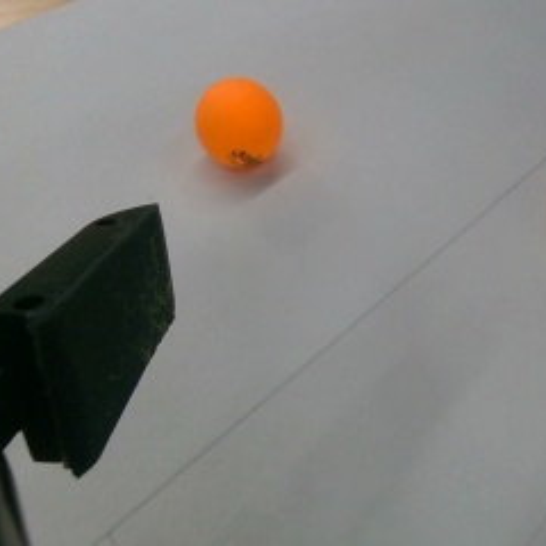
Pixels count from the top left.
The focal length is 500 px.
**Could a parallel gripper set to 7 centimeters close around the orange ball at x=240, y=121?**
Yes

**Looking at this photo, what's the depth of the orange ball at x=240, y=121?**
21.4 centimeters

